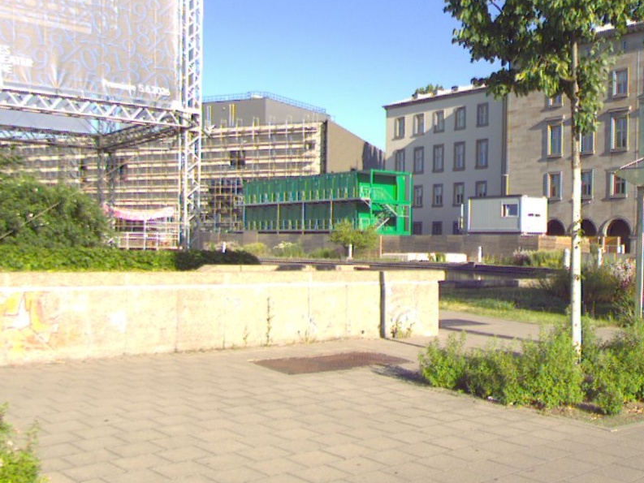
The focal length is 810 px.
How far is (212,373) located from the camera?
27.0 feet

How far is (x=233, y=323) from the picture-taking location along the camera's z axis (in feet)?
33.4

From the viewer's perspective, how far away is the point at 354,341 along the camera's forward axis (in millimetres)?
10638

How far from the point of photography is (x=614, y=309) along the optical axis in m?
16.9

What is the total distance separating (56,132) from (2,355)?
42.5 feet

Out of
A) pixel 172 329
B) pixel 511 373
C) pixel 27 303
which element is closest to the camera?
pixel 511 373

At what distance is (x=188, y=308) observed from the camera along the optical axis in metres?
9.82

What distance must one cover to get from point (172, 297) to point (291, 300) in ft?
5.26

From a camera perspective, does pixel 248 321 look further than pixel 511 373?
Yes

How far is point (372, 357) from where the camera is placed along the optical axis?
9.38 meters

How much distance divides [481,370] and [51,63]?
1113cm

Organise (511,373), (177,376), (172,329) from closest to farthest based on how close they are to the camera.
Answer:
(511,373) < (177,376) < (172,329)

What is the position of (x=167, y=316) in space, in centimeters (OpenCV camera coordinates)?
(-176, 84, 969)

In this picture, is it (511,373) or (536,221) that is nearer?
(511,373)

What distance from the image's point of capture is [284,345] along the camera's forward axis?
33.3ft

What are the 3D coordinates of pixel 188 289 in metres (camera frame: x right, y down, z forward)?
(-1.55, 0.55, 9.83)

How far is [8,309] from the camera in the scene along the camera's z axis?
8765mm

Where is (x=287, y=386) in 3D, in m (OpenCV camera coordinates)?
(-0.29, 1.29, 7.51)

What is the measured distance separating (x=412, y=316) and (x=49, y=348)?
5.02m

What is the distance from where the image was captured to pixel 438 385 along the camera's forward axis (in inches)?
306

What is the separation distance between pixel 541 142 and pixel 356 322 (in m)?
66.2

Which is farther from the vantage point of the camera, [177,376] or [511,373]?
[177,376]

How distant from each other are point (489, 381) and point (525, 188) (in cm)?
7028
